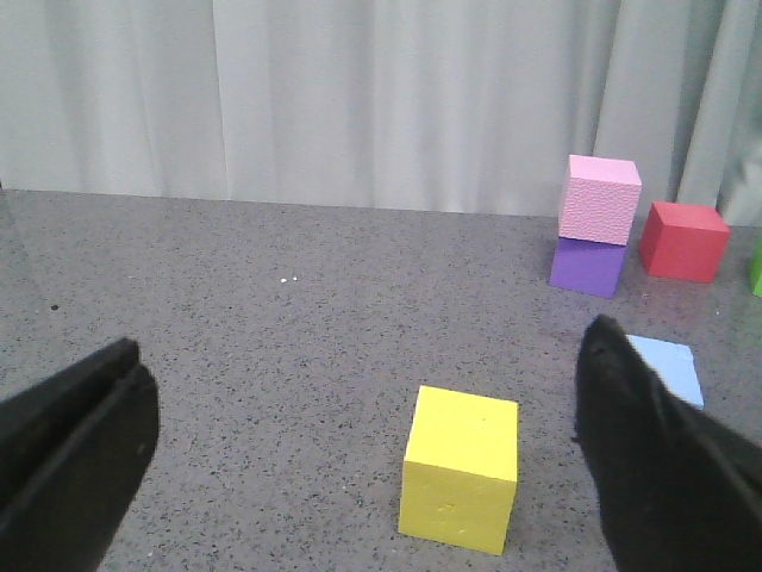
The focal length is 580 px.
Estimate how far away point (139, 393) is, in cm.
8.7
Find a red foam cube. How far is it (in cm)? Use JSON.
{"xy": [684, 243], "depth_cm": 58.5}
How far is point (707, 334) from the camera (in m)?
0.525
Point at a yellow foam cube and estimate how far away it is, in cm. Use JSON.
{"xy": [461, 455], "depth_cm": 31.6}
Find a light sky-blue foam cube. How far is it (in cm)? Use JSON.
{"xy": [668, 358], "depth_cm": 39.9}
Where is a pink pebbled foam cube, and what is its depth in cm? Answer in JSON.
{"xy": [601, 190], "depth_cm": 51.9}
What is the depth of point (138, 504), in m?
0.356
